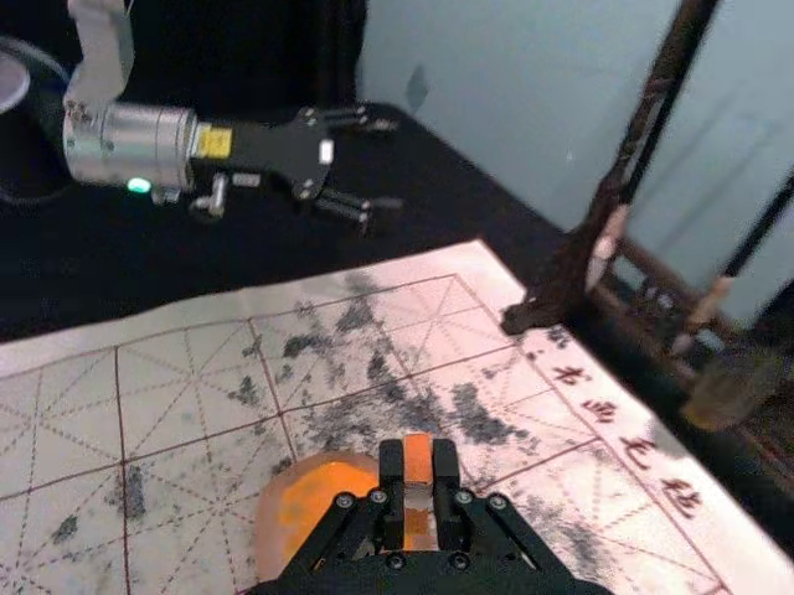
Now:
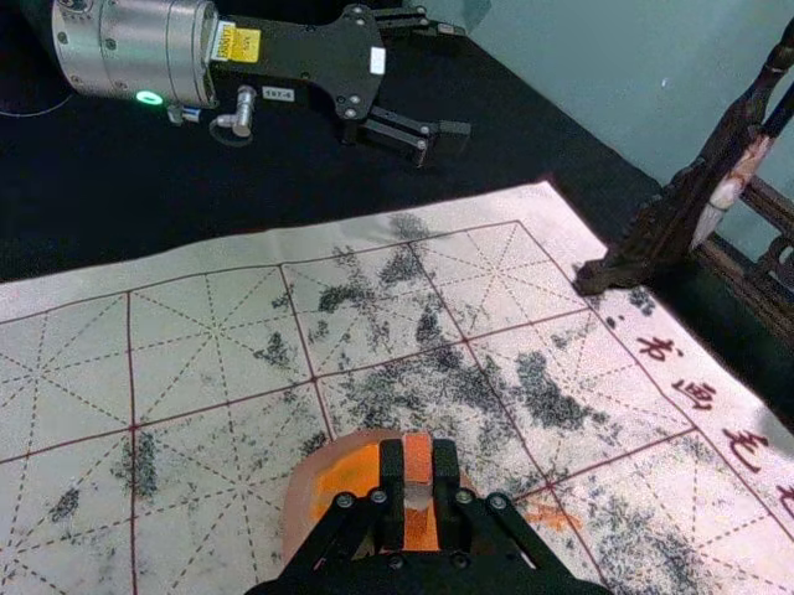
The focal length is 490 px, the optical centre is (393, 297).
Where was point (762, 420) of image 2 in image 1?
[652, 429]
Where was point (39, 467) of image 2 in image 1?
[40, 500]
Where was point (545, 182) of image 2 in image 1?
[476, 241]
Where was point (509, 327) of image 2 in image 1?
[446, 364]
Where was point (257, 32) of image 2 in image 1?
[228, 133]
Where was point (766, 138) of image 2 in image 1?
[624, 205]
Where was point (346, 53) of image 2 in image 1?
[301, 147]
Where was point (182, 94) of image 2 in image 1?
[167, 182]
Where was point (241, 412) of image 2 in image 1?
[217, 444]
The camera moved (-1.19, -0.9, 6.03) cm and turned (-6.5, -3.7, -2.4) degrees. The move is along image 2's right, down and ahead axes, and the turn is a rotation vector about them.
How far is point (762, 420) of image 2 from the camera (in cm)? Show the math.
Match in image 1: (652, 429)
Lens distortion: small
Without the rotation = (652, 429) rotated by (6.5, 3.7, 2.4) degrees = (682, 386)
Disparity in x = 682 − 762 = -80 px
Pixels from centre = 682 − 393 = 289 px
Depth = (focal length × move right − pixels from centre × move ahead) ÷ disparity = (490 × (-1.19) − 289 × 6.03) ÷ (-80) = (-583.1 − 1742.67) ÷ (-80) = -2325.77 ÷ (-80) = 29.1 cm
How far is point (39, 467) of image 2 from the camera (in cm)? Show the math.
Match in image 1: (40, 500)
Lens distortion: small
Without the rotation = (40, 500) rotated by (6.5, 3.7, 2.4) degrees = (91, 418)
Disparity in x = 91 − 39 = 52 px
Pixels from centre = 91 − 393 = -302 px
Depth = (focal length × move right − pixels from centre × move ahead) ÷ disparity = (490 × (-1.19) − (-302) × 6.03) ÷ 52 = (-583.1 − (-1821.06)) ÷ 52 = 1237.96 ÷ 52 = 23.8 cm
